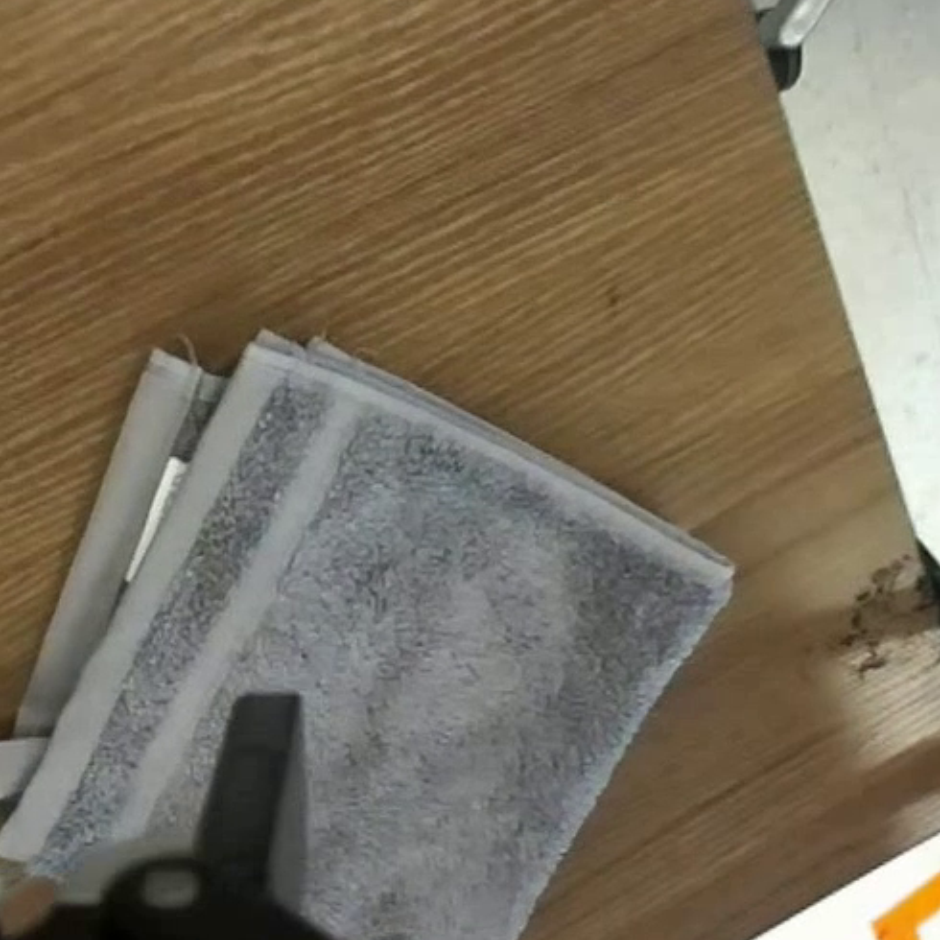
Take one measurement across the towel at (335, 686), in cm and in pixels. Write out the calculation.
Physical size ≈ 15.5 cm
Edges: (133, 583), (585, 815)
Size in pixels = √((585 - 133)² + (815 - 583)²) = 508 px
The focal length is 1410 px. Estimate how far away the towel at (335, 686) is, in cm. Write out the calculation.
Distance from the camera = focal length · physical size / size in pixels = 1410 · 15.5 / 508 = 43.0 cm
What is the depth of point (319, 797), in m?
0.432
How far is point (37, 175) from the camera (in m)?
0.370
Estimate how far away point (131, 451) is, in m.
0.397
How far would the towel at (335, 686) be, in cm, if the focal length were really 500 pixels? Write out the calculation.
Distance from the camera = focal length · physical size / size in pixels = 500 · 15.5 / 508 = 15.3 cm
